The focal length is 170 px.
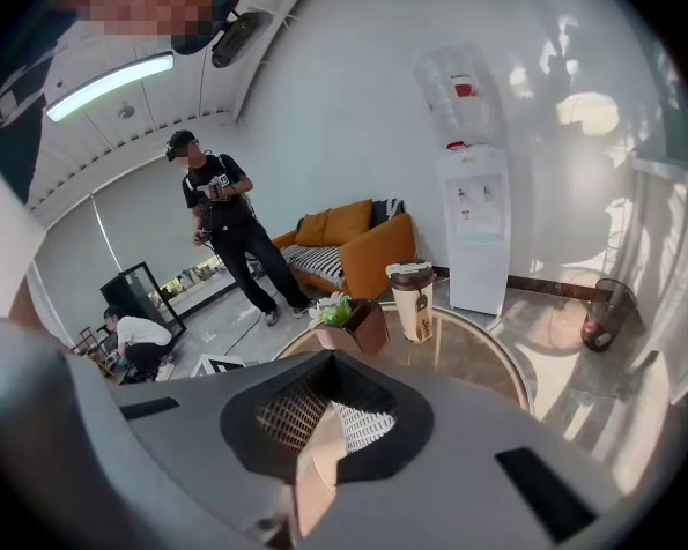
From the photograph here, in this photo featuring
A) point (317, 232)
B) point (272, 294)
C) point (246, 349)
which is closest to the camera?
point (246, 349)

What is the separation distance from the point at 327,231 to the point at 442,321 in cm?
130.2

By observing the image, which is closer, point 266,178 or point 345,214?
point 345,214

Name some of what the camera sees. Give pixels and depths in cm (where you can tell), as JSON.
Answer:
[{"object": "water dispenser", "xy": [478, 220]}, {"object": "orange sofa", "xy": [345, 237]}, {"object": "table", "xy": [478, 350], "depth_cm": 32.1}]

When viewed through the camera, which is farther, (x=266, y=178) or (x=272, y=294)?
(x=266, y=178)

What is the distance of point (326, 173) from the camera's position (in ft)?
4.958

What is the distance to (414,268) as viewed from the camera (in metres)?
0.316

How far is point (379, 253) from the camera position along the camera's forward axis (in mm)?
1048

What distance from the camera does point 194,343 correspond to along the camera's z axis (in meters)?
1.476

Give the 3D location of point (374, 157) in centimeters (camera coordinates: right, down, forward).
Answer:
(22.6, -85.8, 111.8)

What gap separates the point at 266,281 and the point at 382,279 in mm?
1905

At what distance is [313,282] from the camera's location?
1357 mm

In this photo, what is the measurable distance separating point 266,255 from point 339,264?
555mm

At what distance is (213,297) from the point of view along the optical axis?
2360 mm

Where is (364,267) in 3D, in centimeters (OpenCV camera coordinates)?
(11.9, -4.3, 98.8)

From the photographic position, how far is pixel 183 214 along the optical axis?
6.608 ft

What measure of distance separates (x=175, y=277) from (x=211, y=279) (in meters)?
0.607

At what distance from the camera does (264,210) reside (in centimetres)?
296.3
